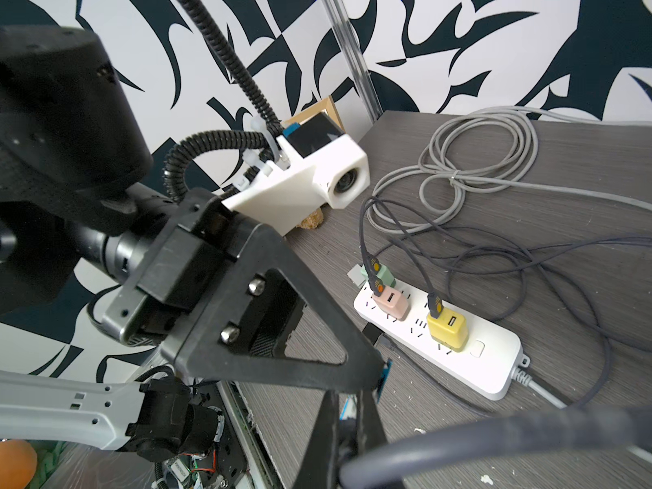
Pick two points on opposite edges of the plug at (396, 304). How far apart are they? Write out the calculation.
Real size ≈ 4.2 cm
Opposite edges: (379, 294), (407, 310)
Size in pixels = √((407 - 379)² + (310 - 294)²) = 32 px
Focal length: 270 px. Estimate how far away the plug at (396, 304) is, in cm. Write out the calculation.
Depth = focal length × real size / size in pixels = 270 × 4.2 / 32 = 35.4 cm
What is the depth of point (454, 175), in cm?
49.2
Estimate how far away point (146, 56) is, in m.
0.483
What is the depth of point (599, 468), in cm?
25.4
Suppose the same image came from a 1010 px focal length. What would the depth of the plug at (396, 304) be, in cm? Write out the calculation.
Depth = focal length × real size / size in pixels = 1010 × 4.2 / 32 = 132.6 cm
